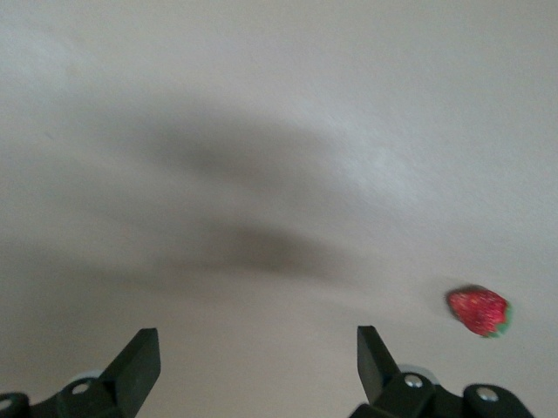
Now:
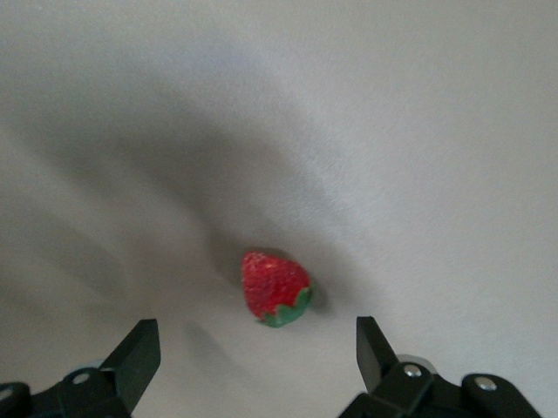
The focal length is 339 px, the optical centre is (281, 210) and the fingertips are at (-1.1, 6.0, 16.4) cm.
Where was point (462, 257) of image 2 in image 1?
out of view
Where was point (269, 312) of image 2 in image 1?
[489, 330]
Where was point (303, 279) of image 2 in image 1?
[503, 302]
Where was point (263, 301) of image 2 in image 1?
[481, 324]
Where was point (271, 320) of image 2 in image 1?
[494, 335]
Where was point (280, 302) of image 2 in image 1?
[495, 323]
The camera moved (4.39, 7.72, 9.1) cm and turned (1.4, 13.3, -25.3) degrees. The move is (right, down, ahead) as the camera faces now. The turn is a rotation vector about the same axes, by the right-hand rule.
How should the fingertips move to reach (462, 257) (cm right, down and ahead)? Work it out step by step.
Same point in image 1: out of view, so can't triangulate
Estimated depth ~ 17.7 cm
Right of the camera ~ 9.6 cm
Down from the camera ~ 2.5 cm
From the fingertips = (right, down, depth) - fingertips = (9.6, 2.5, 17.7) - (-1.1, 6.0, 16.4) = (10.7, -3.5, 1.3) cm
Would closing now pinch that exact spot? no
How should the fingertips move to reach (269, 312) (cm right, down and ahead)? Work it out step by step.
Same point in image 1: (489, 330)
Lens distortion: small
With the camera's turn undone = (489, 330) rotated by (-1.4, -13.3, 25.3) degrees = (332, 384)
Disparity in y = 384 - 312 = 72 px
Pixels from centre = 384 - 210 = 174 px
Depth = (focal length * move down - pixels from centre * move ahead) / disparity = (339 * 7.72 - 174 * 9.1) / 72 = (2617.08 - 1583.4) / 72 = 1033.68 / 72 = 14.4 cm
Right of the camera = (x - centre x) * depth / focal length = (269 - 281) * 14.4 / 339 = -0.5 cm
Down from the camera = (y - centre y) * depth / focal length = (312 - 210) * 14.4 / 339 = 4.3 cm
From the fingertips = (right, down, depth) - fingertips = (-0.5, 4.3, 14.4) - (-1.1, 6.0, 16.4) = (0.6, -1.7, -2.0) cm
Would closing now pinch that exact spot? no
